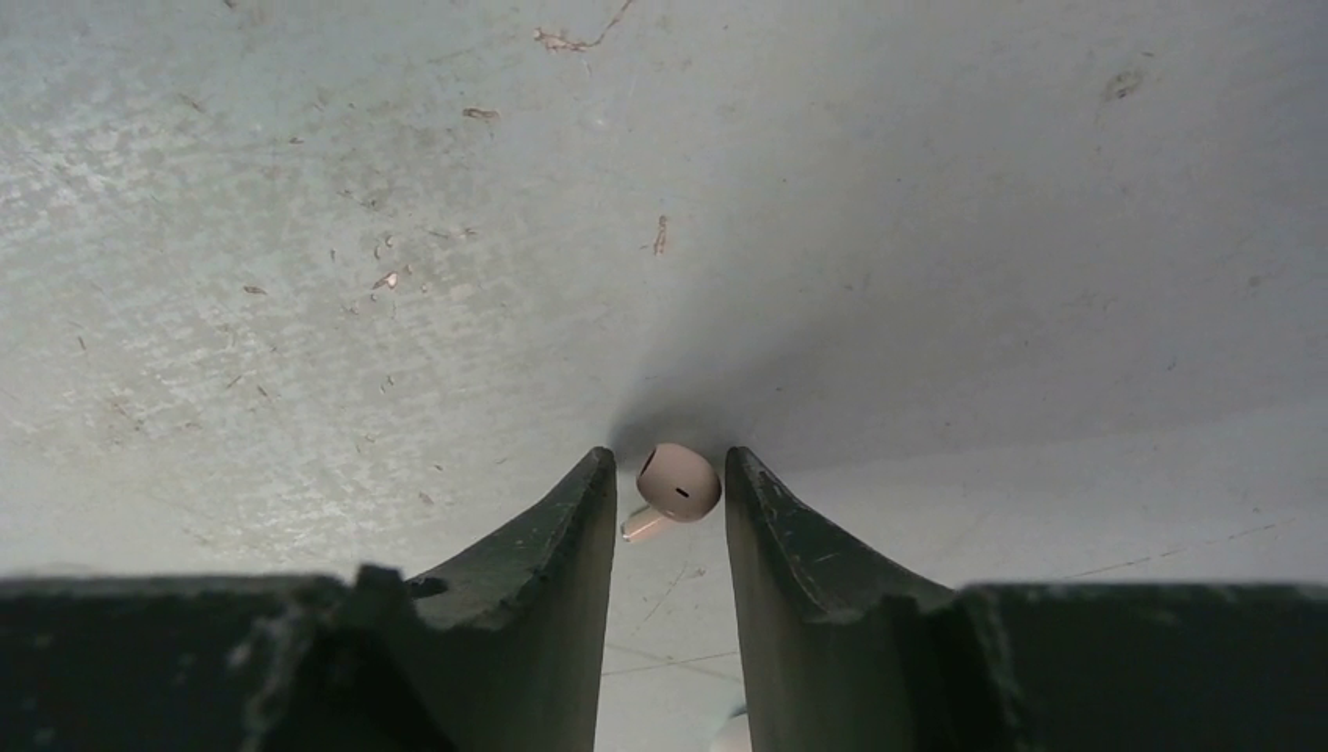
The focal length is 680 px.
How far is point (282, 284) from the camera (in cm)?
13.5
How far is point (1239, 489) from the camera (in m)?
0.14
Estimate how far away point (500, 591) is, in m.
0.07
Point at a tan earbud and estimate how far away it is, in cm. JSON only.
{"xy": [675, 481], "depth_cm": 14.4}
